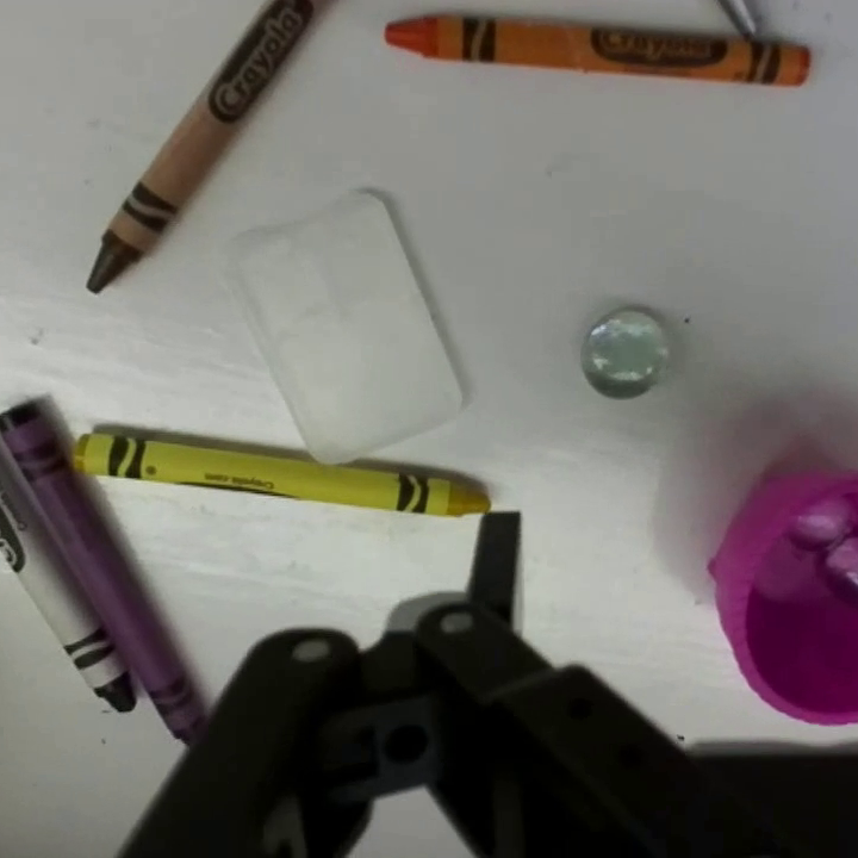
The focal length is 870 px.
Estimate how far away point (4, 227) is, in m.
0.178
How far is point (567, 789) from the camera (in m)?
0.085
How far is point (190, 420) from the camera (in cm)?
19.5
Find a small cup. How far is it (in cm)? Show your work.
Position in the image: (808, 638)
Endpoints: (820, 723), (836, 472)
Size in the image = √((836 − 820)² + (723 − 472)²) = 252 px
Actual size ≈ 5.9 cm
Depth = focal length × actual size / size in the image = 870 × 5.9 / 252 = 20.4 cm
